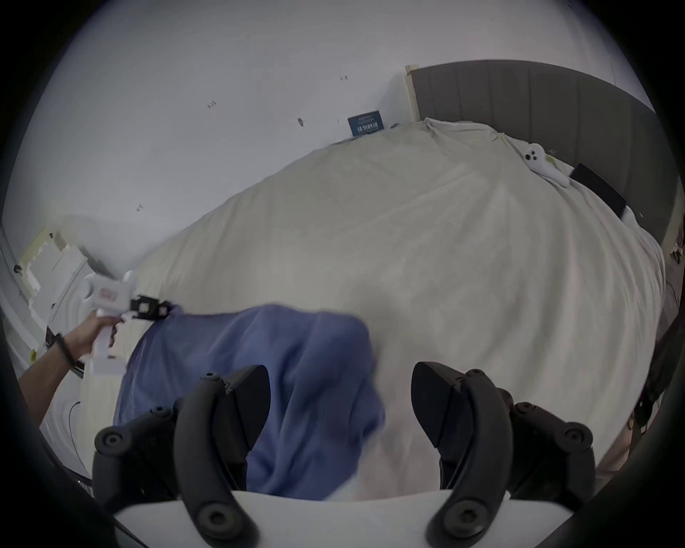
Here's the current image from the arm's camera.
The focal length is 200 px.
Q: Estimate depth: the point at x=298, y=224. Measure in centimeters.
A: 37.8 cm
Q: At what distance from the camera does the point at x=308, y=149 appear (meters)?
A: 0.860 m
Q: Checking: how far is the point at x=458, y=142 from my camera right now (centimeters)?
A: 43.9 cm
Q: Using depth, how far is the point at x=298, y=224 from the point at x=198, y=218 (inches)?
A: 34.1 in
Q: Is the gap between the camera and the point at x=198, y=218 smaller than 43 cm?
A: nope
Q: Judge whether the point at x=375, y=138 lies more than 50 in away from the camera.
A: nope
